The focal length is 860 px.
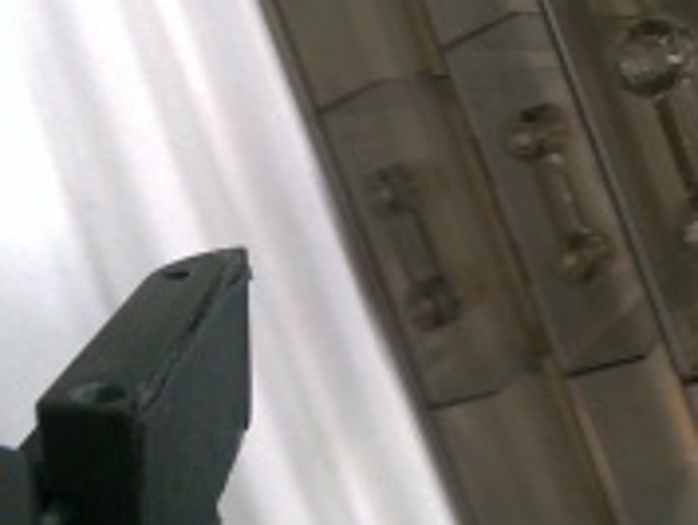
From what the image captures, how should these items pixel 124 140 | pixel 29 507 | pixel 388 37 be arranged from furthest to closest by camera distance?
1. pixel 388 37
2. pixel 124 140
3. pixel 29 507

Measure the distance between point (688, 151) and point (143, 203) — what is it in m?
0.098

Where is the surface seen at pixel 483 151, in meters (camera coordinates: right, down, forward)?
(0.027, -0.022, 0.171)

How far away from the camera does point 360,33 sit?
181 mm

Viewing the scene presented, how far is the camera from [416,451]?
19.3cm

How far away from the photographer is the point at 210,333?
87mm

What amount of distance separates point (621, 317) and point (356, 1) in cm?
8.5

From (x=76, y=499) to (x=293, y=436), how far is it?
99 mm

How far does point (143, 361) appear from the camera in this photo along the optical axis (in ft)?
0.245

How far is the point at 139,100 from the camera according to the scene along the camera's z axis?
0.159 metres

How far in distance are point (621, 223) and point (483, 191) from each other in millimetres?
29

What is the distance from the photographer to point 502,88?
16.7 cm

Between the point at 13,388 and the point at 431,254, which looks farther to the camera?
the point at 431,254

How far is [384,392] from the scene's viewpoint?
0.622 ft

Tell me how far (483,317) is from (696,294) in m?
0.044

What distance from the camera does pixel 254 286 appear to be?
0.169 m

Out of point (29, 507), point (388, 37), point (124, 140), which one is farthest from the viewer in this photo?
point (388, 37)

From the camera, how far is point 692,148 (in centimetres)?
15.0

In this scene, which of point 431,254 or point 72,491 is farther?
point 431,254

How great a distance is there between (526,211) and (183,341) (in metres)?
0.103

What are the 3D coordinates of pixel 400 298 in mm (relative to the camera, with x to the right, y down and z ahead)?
(11, 8, 184)

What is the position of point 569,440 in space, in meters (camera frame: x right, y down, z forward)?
(0.046, 0.037, 0.175)

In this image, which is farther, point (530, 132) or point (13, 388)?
point (530, 132)
